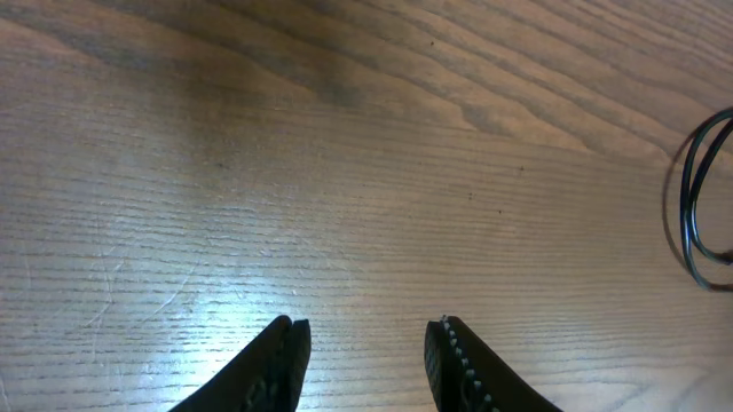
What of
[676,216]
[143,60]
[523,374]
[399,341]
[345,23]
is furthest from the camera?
[676,216]

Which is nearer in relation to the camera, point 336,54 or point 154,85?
point 154,85

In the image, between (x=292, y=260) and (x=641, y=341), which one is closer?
(x=292, y=260)

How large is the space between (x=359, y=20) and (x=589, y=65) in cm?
15.1

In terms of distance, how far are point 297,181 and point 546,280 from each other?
18.1 centimetres

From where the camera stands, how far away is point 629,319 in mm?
291

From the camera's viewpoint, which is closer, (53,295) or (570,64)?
(53,295)

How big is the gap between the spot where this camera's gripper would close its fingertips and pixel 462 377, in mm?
30

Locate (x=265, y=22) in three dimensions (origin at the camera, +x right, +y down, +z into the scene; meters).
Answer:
(-0.044, -0.078, 0.157)

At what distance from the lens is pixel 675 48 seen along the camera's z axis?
253mm

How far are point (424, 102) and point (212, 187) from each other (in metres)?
0.110

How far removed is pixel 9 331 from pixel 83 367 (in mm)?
30

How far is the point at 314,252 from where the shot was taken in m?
0.184

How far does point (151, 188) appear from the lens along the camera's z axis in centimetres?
15.3

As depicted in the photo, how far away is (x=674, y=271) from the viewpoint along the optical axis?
301 mm

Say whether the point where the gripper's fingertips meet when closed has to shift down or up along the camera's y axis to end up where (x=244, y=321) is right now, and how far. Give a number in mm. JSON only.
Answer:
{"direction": "down", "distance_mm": 21}

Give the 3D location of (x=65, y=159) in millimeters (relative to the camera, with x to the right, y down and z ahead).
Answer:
(-116, -18, 140)

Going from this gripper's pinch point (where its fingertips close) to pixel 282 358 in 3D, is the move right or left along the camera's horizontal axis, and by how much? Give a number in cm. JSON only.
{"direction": "left", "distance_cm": 1.7}

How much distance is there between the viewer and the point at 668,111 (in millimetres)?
263

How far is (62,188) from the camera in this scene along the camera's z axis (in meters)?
0.142

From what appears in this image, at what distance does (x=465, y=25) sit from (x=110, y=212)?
0.187 m

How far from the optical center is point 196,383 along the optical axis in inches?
6.87

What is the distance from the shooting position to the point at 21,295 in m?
0.143

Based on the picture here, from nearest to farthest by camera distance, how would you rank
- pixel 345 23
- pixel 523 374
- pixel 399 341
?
pixel 345 23, pixel 399 341, pixel 523 374

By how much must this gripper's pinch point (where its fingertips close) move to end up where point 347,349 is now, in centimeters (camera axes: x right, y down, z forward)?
(-1.1, 4.4, 10.6)

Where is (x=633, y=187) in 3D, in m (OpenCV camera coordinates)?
(0.189, -0.014, 0.264)
